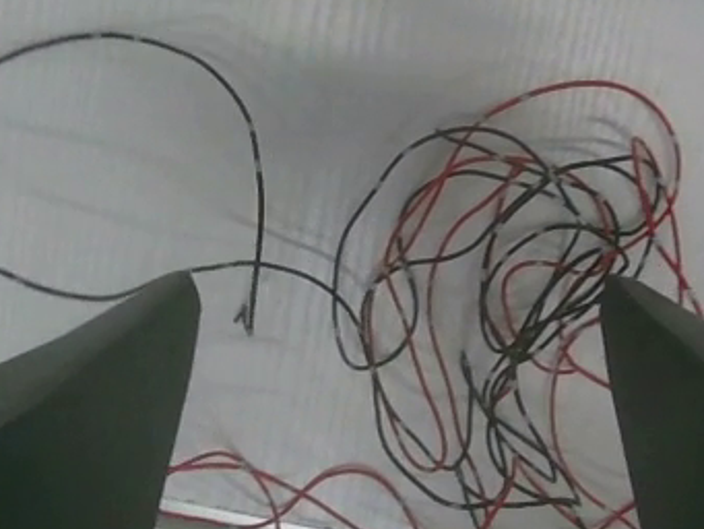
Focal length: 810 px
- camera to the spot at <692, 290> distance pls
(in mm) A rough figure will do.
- It's 246 millimeters away.
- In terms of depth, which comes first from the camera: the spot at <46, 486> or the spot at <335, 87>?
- The spot at <46, 486> is nearer.
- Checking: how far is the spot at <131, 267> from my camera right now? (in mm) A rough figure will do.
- It's about 262 millimeters away.
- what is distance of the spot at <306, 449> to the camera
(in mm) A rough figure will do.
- That's 278 millimeters.
